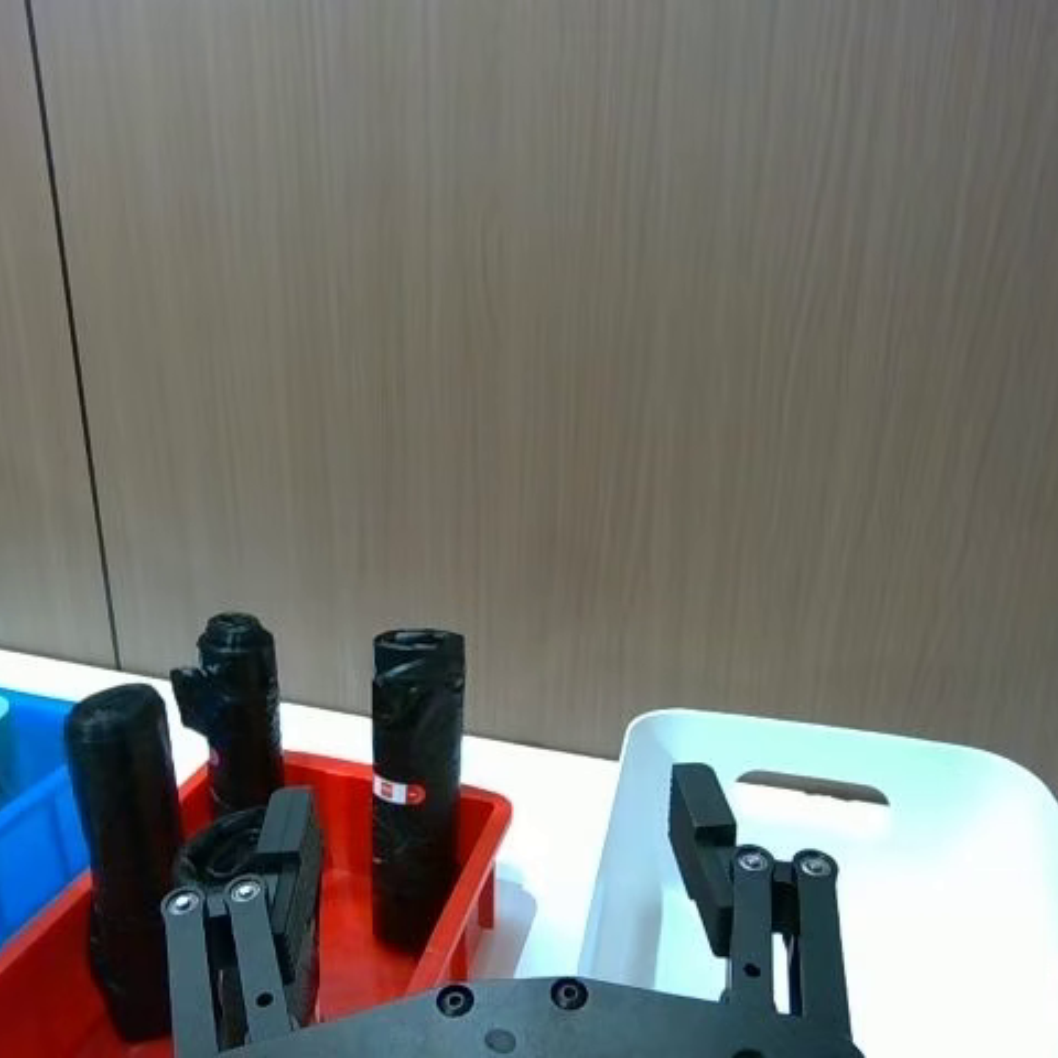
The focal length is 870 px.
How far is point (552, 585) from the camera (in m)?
0.60
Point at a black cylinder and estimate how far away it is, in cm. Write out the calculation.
Position in the image: (417, 693)
Edges: (373, 790), (457, 790)
Size in pixels = 457 - 373 = 84 px
True size ~ 4.2 cm
Depth = focal length * true size / size in pixels = 870 * 4.2 / 84 = 43.5 cm
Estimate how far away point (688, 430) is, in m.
0.54
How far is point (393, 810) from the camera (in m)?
0.43
